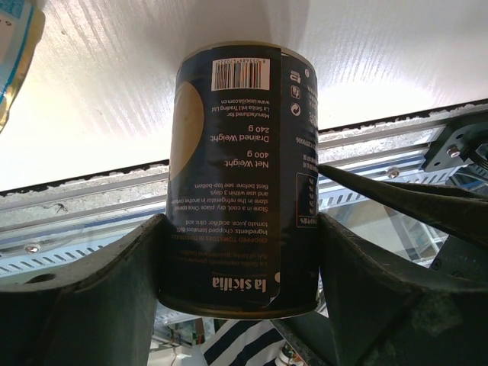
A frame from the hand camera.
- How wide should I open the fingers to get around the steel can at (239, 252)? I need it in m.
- 0.063 m
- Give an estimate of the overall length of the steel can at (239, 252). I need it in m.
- 0.106 m
